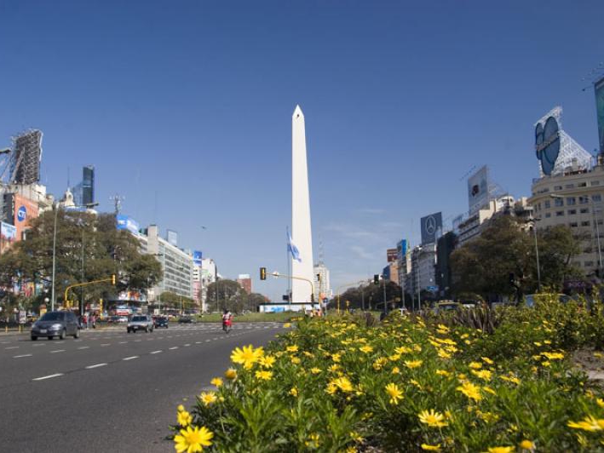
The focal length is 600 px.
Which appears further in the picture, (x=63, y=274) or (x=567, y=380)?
(x=63, y=274)

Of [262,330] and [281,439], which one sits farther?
[262,330]

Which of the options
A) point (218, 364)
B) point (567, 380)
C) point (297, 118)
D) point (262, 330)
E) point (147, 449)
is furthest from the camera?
point (297, 118)

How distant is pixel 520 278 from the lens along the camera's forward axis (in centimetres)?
5398

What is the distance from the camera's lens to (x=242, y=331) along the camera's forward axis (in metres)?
40.1

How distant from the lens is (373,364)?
4675 mm

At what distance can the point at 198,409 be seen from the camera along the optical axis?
318 centimetres

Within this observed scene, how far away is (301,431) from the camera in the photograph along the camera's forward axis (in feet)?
8.57

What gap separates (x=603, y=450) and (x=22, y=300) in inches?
2666

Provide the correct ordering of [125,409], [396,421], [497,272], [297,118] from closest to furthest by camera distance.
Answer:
[396,421], [125,409], [497,272], [297,118]

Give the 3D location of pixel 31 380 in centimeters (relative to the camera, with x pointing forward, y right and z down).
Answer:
(1117, -506, 288)

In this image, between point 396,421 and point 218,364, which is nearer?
point 396,421

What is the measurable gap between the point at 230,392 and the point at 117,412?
5.34 m

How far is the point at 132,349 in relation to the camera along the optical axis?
821 inches

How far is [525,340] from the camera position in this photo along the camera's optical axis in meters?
8.34

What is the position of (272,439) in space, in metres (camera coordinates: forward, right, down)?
(2.63, -0.13, 0.94)

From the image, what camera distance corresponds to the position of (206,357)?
1722 centimetres

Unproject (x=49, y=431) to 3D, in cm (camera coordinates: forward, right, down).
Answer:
(653, -276, 224)

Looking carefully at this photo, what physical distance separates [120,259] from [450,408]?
66.0 meters

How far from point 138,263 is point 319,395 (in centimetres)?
6298

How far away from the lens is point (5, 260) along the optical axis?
182 ft

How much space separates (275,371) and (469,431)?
1646 millimetres

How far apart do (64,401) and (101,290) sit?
53596mm
